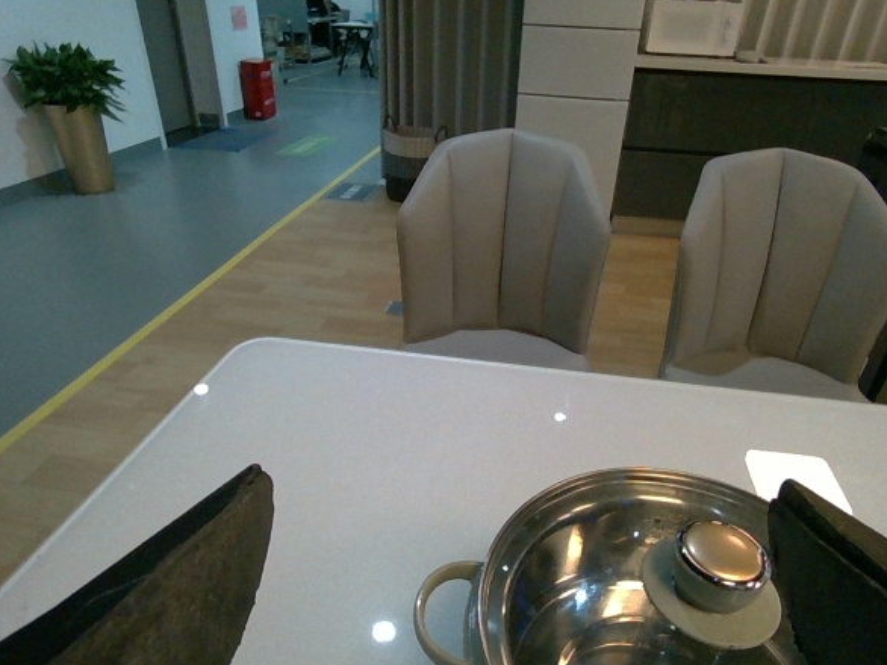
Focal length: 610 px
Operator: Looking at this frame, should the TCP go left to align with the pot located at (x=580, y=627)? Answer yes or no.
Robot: no
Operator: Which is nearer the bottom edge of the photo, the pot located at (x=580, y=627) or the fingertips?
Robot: the pot located at (x=580, y=627)
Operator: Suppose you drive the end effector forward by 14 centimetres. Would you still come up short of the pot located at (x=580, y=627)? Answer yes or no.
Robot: yes
